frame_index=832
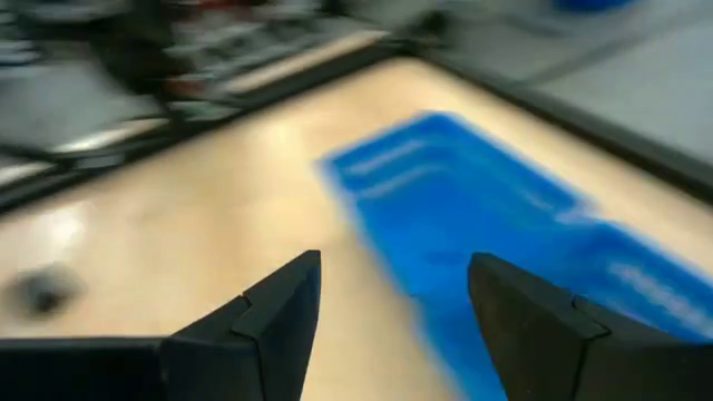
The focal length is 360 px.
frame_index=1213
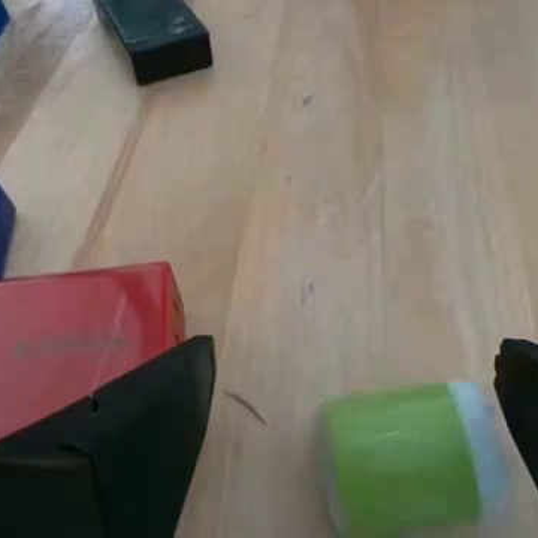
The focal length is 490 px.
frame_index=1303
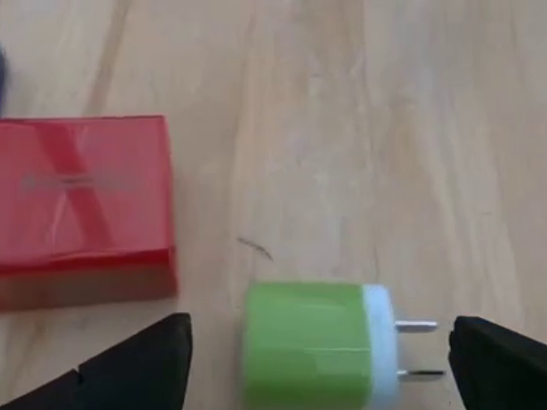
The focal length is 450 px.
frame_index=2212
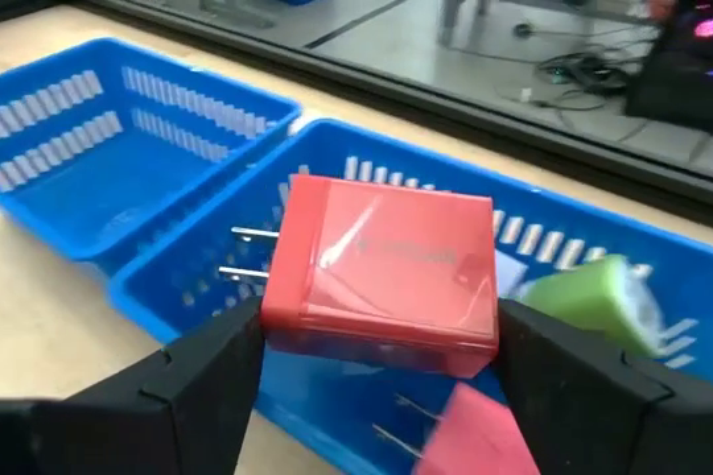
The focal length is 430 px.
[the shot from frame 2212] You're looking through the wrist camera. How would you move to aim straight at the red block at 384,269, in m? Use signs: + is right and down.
[0.002, -0.015]
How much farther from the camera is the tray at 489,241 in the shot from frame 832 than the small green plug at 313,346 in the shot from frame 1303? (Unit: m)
0.154
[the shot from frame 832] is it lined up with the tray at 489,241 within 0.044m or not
No.
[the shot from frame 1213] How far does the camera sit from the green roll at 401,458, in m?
0.106
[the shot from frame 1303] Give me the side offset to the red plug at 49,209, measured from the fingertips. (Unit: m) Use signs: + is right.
-0.064
